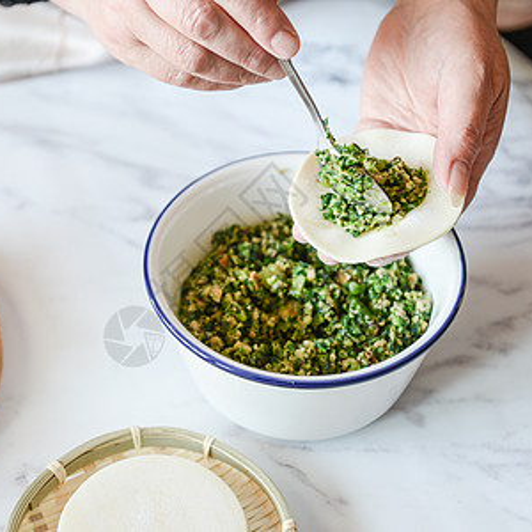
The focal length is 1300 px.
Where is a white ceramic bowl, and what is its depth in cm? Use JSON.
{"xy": [268, 387], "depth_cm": 64.1}
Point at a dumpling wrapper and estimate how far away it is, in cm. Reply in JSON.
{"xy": [383, 236], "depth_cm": 66.4}
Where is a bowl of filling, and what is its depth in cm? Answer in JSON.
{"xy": [289, 305], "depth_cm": 70.5}
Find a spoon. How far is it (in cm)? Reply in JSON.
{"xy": [325, 140], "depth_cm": 69.6}
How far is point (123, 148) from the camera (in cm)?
86.4
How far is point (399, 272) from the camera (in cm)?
71.7
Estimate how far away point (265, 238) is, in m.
0.743
